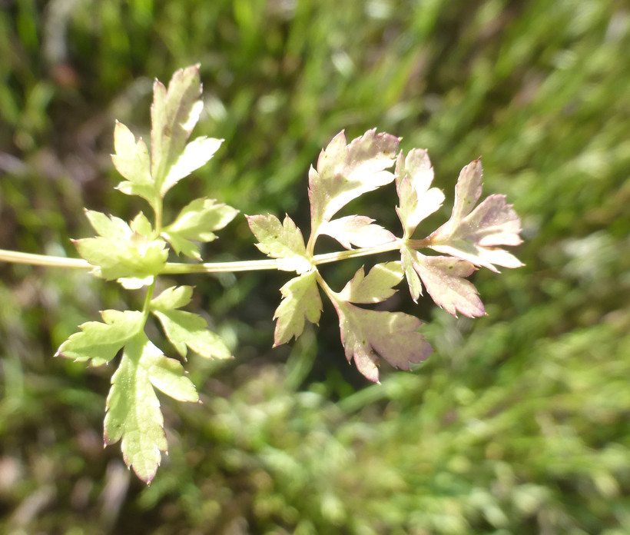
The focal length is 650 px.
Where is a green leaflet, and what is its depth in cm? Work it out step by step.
Position in the image: (142, 404)
Edges: (136, 473), (145, 335)
Apparent span = √((145 - 136)² + (473 - 335)²) = 138 px
True span ≈ 1.8 cm
Depth = focal length × true span / apparent span = 650 × 1.8 / 138 = 8.5 cm
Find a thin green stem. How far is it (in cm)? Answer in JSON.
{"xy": [148, 300], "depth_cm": 8.7}
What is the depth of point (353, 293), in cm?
8.8
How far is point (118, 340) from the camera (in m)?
0.088
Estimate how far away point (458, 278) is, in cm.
8.6
